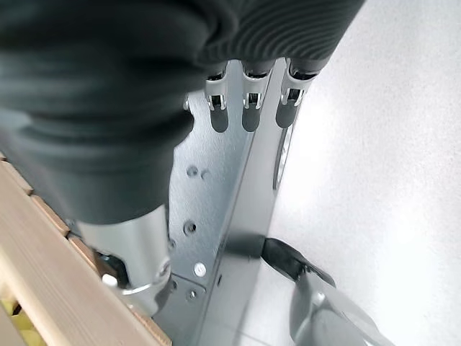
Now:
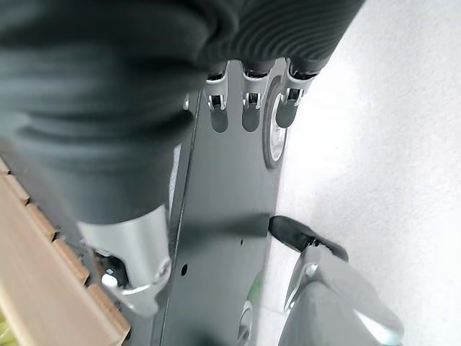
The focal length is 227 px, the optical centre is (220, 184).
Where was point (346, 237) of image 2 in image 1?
[334, 266]
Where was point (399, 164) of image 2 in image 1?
[385, 202]
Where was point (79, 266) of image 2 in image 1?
hidden
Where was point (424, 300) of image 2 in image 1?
[402, 334]
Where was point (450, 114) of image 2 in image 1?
[431, 163]
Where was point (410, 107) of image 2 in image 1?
[398, 151]
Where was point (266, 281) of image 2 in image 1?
[251, 305]
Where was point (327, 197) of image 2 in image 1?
[319, 224]
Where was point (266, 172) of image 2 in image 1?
[272, 193]
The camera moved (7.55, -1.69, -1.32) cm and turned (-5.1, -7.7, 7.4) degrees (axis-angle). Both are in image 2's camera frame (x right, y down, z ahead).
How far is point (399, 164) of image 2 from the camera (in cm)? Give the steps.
Match in image 1: (385, 202)
Lens distortion: small
Without the rotation = (385, 202) rotated by (5.1, 7.7, -7.4) degrees = (437, 157)
Disparity in x = 437 − 399 = 38 px
Pixels from centre = 437 − 220 = 217 px
Depth = (focal length × move right − pixels from centre × move ahead) ÷ disparity = (227 × 7.55 − 217 × (-1.32)) ÷ 38 = (1713.85 − (-286.44)) ÷ 38 = 2000.29 ÷ 38 = 52.6 cm
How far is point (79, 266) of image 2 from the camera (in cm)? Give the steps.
Match in image 1: hidden, so can't triangulate
Depth by eye ≈ 22.5 cm
